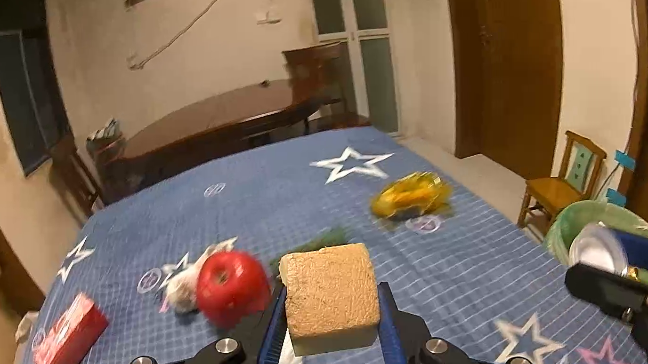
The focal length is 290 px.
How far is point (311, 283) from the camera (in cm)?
11.4
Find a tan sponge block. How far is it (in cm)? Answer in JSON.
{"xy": [330, 296], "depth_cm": 11.0}
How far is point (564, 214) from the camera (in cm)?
33.2
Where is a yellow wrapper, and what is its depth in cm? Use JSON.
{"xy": [410, 195], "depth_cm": 37.0}
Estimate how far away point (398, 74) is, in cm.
219.3
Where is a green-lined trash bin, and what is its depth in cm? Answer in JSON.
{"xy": [582, 217], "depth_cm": 34.4}
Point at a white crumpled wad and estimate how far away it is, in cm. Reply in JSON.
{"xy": [182, 289], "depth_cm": 27.4}
